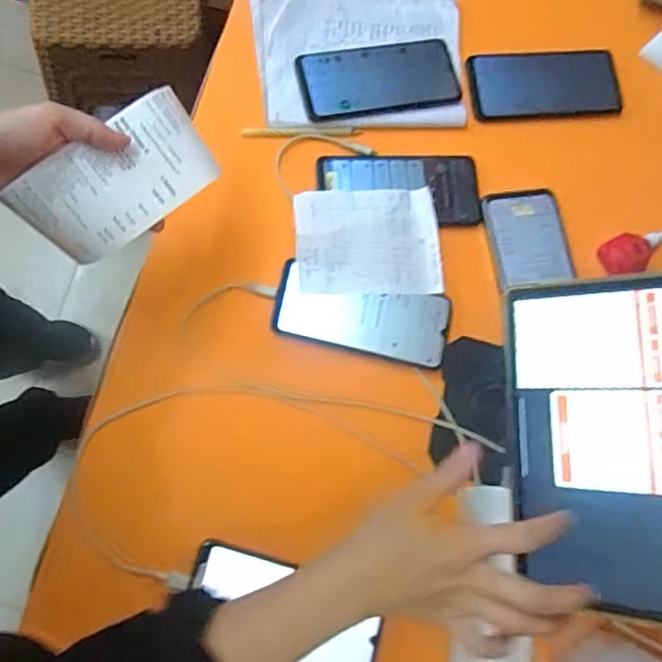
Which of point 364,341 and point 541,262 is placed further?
point 541,262

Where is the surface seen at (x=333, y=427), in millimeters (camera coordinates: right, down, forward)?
(0, 87, 536)

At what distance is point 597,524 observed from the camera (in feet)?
1.56

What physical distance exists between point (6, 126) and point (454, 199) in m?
0.42

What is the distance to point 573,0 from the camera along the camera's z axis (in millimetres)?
660

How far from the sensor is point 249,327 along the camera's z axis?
0.54 metres

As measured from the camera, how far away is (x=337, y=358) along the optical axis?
1.803ft

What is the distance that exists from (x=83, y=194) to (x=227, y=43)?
20.66 inches

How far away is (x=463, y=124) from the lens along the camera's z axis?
624 millimetres

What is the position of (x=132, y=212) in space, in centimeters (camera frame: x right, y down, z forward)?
(-14.5, -8.7, 40.6)

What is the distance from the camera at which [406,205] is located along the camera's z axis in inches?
23.03

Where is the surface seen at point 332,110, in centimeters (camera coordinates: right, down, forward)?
(-0.1, -22.5, 59.0)

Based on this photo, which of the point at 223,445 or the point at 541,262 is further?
the point at 541,262

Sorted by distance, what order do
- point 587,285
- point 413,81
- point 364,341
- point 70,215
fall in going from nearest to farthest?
point 70,215 < point 587,285 < point 364,341 < point 413,81

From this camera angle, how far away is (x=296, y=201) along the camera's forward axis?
56.3cm

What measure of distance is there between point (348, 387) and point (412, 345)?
7.4 centimetres

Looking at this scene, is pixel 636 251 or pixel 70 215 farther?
pixel 636 251

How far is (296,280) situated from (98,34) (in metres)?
0.64

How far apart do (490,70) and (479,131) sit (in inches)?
2.85

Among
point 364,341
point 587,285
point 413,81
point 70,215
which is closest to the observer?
point 70,215

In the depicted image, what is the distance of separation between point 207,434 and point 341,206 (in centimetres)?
25.2

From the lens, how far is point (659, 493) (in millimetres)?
460

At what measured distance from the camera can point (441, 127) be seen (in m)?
0.62
